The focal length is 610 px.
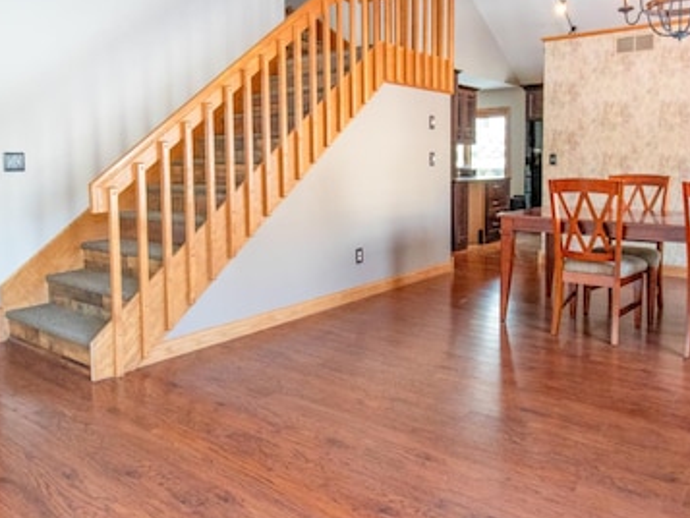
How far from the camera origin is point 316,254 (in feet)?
14.7

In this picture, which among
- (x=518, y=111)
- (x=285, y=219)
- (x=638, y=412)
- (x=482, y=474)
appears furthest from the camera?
(x=518, y=111)

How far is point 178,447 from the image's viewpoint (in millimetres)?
2489

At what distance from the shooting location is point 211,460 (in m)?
2.37

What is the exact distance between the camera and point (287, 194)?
415cm

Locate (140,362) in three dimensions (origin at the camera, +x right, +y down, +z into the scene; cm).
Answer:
(-111, 55, 343)

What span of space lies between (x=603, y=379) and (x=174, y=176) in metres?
3.35

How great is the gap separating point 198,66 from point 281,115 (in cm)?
127

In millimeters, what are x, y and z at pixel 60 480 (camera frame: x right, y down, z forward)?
(-994, 768, 2257)

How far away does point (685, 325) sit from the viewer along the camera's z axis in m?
4.05

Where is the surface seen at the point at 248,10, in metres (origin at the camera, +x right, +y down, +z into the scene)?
(-0.83, -2.16, 5.13)

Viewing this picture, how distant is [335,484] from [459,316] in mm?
2395

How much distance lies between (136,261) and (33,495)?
1755 mm

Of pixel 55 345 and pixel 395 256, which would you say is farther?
pixel 395 256

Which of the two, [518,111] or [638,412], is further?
[518,111]

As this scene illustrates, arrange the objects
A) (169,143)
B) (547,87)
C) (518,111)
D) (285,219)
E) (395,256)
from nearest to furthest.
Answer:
(169,143)
(285,219)
(395,256)
(547,87)
(518,111)

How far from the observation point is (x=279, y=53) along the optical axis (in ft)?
12.7

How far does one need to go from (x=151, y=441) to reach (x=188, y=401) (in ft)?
1.36

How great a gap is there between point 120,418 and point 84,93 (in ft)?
7.88

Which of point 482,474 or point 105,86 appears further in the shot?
point 105,86

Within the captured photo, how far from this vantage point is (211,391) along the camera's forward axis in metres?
3.07

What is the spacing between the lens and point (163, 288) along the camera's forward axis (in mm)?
3488

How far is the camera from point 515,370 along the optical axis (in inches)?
128
